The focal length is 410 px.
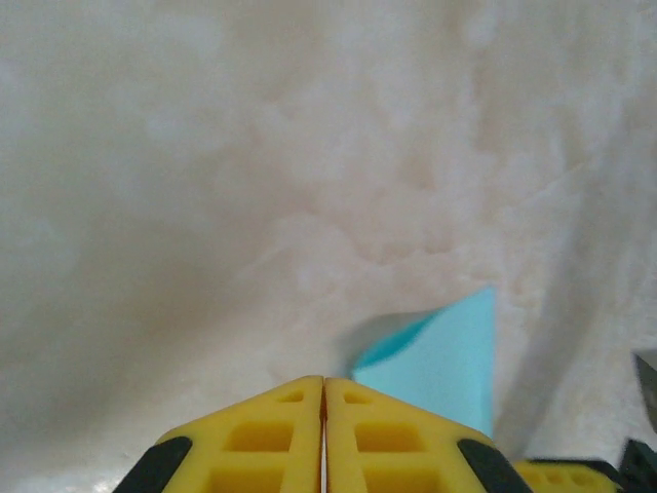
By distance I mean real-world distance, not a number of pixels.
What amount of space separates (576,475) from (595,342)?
0.123 metres

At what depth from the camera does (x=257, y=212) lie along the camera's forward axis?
0.109 metres

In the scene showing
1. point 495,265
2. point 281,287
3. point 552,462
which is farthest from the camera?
point 552,462

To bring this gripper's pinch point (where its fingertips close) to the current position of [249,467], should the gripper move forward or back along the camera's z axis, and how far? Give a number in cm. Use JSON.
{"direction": "back", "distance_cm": 3.5}

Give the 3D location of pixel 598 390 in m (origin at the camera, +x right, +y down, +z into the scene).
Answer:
(0.212, 0.108, 0.305)

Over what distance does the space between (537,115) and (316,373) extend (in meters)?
0.162

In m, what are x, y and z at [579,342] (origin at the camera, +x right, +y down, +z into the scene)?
(0.173, 0.062, 0.268)

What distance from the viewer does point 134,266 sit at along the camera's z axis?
9.2 centimetres

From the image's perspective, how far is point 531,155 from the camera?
196 millimetres

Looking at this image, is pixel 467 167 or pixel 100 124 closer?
pixel 100 124

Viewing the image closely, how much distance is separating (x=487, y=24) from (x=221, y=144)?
0.127 m

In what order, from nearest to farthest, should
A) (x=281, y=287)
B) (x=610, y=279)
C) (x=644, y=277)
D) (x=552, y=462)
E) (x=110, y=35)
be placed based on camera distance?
1. (x=110, y=35)
2. (x=281, y=287)
3. (x=552, y=462)
4. (x=610, y=279)
5. (x=644, y=277)

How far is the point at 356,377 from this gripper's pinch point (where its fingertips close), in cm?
4.9

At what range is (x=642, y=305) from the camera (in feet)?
1.136

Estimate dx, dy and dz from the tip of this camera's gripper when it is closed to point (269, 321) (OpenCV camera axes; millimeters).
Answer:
(-16, -14, 23)

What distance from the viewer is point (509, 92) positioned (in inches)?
6.97

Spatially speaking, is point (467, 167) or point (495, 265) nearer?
point (467, 167)

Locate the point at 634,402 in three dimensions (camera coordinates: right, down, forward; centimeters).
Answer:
(29.2, 14.2, 37.2)

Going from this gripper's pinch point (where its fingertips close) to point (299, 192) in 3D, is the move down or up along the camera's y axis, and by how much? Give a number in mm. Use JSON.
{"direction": "up", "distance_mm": 51}

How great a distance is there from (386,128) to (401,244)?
0.135 feet

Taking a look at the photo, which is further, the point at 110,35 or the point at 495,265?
the point at 495,265

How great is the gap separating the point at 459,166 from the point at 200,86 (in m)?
0.107

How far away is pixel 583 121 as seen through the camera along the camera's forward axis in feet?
0.744

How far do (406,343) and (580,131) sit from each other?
0.557 feet

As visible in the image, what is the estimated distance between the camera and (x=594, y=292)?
10.78 inches

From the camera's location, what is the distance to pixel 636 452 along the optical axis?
0.210 meters

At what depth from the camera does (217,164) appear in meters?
0.101
